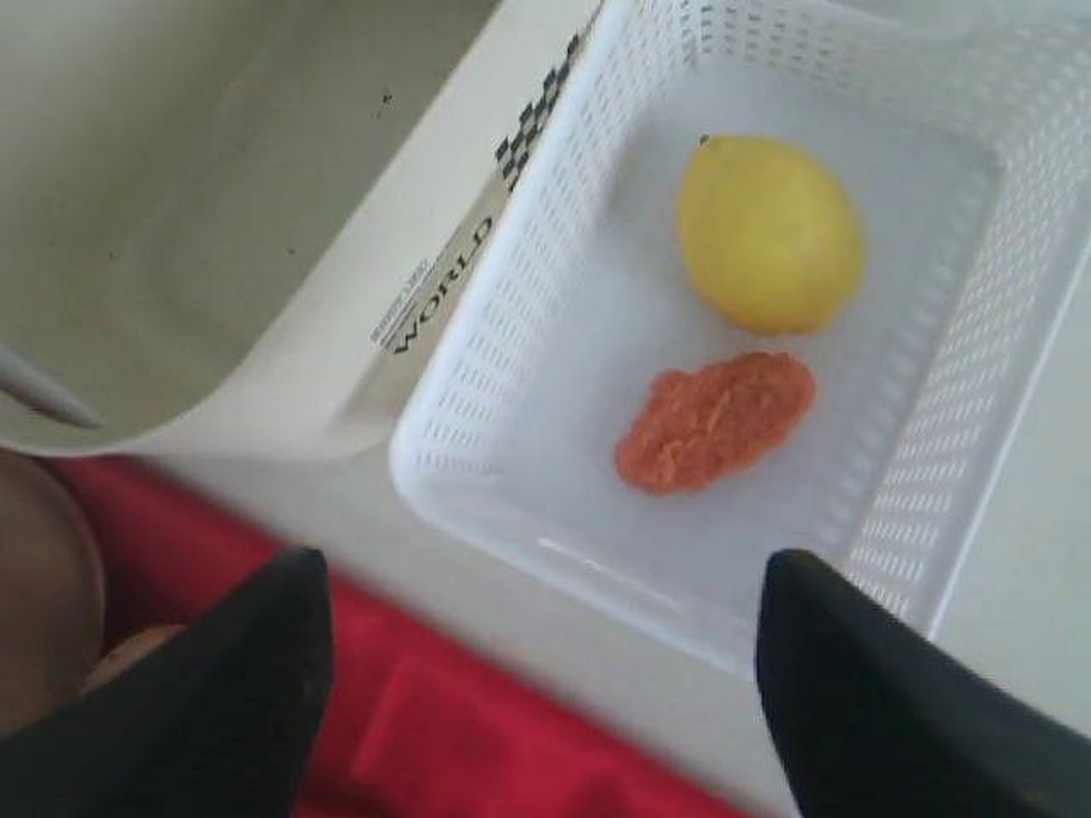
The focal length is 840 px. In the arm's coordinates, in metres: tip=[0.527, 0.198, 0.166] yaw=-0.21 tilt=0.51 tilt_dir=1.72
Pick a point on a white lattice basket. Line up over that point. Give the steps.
White lattice basket: at (952, 137)
Spot straight below the gripper: (637, 531)
Error right in the image ≈ 0.113 m
Error up in the image ≈ 0.144 m
Image right, in the arm's axes = (cos(yaw), sin(yaw)) = (cos(-0.21), sin(-0.21)) = (0.978, -0.208)
Image up, in the arm's axes = (-sin(yaw), cos(yaw)) = (0.208, 0.978)
Move = error right × image right + error up × image up = 0.113 × (0.978, -0.208) + 0.144 × (0.208, 0.978) = (0.140, 0.117) m
Goal = tip + move = (0.527, 0.198) + (0.140, 0.117) = (0.667, 0.315) m
Length of the move = √(0.140² + 0.117²) = 0.182 m
Already lined up (within 0.02 m)? 0.182 ≥ 0.02, so no
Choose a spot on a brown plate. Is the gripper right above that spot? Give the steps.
Brown plate: at (51, 570)
Spot straight below the gripper: (637, 531)
Error right in the image ≈ -0.225 m
Error up in the image ≈ -0.019 m
Image right, in the arm's axes = (cos(yaw), sin(yaw)) = (cos(-0.21), sin(-0.21)) = (0.978, -0.208)
Image up, in the arm's axes = (-sin(yaw), cos(yaw)) = (0.208, 0.978)
Move = error right × image right + error up × image up = -0.225 × (0.978, -0.208) + (-0.019) × (0.208, 0.978) = (-0.224, 0.028) m
Goal = tip + move = (0.527, 0.198) + (-0.224, 0.028) = (0.303, 0.226) m
Length of the move = √((-0.224)² + 0.028²) = 0.226 m
Lined up (within 0.02 m)? 0.226 ≥ 0.02, so no
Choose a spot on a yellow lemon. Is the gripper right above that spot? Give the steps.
Yellow lemon: at (771, 230)
Spot straight below the gripper: (637, 531)
Error right in the image ≈ 0.045 m
Error up in the image ≈ 0.096 m
Image right, in the arm's axes = (cos(yaw), sin(yaw)) = (cos(-0.21), sin(-0.21)) = (0.978, -0.208)
Image up, in the arm's axes = (-sin(yaw), cos(yaw)) = (0.208, 0.978)
Move = error right × image right + error up × image up = 0.045 × (0.978, -0.208) + 0.096 × (0.208, 0.978) = (0.064, 0.085) m
Goal = tip + move = (0.527, 0.198) + (0.064, 0.085) = (0.591, 0.283) m
Length of the move = √(0.064² + 0.085²) = 0.106 m
Lined up (within 0.02 m)? 0.106 ≥ 0.02, so no
